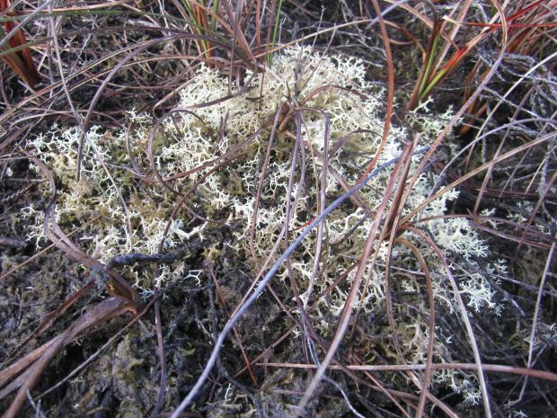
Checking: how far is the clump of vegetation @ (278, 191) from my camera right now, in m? 0.258 m.
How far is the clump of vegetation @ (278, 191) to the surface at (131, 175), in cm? 7.0 cm.
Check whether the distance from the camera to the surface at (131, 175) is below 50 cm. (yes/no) Yes.
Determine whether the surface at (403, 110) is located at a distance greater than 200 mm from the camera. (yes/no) Yes.
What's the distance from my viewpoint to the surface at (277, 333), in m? 0.234 m.
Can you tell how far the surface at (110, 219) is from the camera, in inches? 9.8 in.
